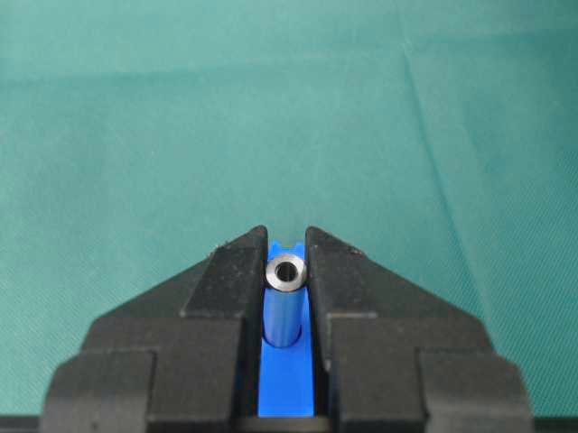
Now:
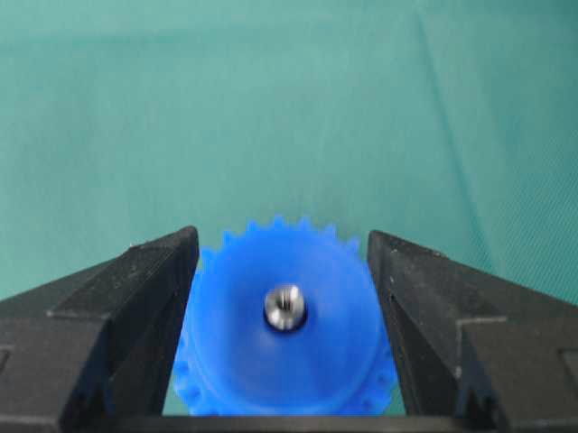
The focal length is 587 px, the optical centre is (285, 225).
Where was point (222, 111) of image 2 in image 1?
[223, 143]
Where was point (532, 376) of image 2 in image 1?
on the gripper
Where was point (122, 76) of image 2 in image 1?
[131, 110]
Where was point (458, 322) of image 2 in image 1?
on the gripper
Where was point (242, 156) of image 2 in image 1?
[242, 185]
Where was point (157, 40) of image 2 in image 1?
[164, 77]
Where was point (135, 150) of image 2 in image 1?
[143, 178]
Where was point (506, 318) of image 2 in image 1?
on the gripper
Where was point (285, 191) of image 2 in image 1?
[281, 217]
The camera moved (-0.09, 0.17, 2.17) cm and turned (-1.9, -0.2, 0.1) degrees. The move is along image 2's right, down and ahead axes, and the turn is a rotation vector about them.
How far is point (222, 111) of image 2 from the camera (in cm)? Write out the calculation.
In image 1: (223, 143)
Lens distortion: small
Without the rotation = (223, 143) rotated by (1.9, 0.2, -0.1) degrees = (225, 123)
Disparity in y = 123 - 111 = 12 px
Pixels from centre = 123 - 225 = -102 px
Depth = (focal length · move down - pixels from centre · move ahead) / disparity = (587 · 0.17 - (-102) · 2.17) / 12 = (99.79 - (-221.34)) / 12 = 321.13 / 12 = 26.8 cm
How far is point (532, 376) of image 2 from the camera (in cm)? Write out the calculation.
In image 1: it moves with the camera, so can't triangulate
Depth ≈ 8.1 cm
